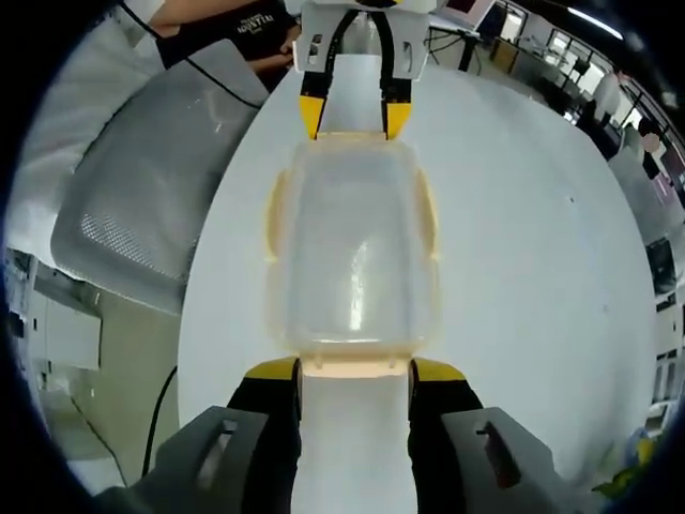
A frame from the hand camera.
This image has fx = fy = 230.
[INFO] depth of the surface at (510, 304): 0.197 meters
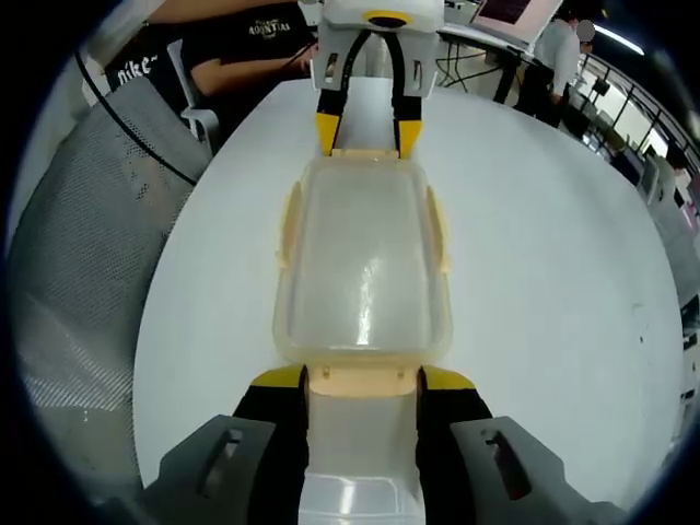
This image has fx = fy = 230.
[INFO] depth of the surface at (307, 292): 0.147 meters
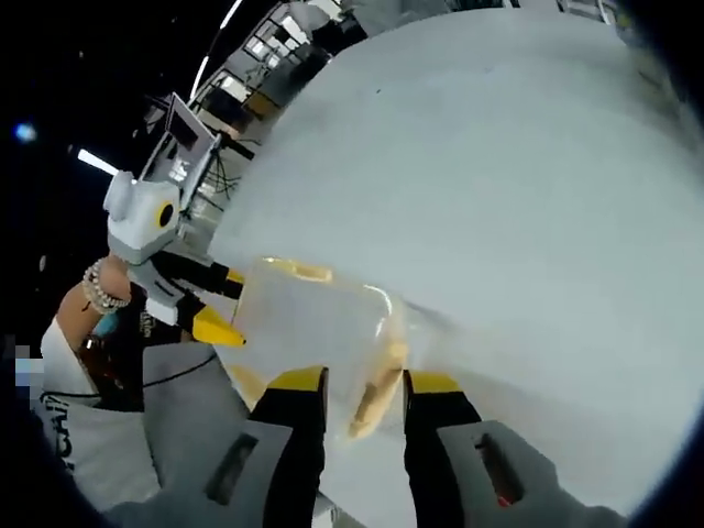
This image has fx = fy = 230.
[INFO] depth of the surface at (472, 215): 0.184 meters
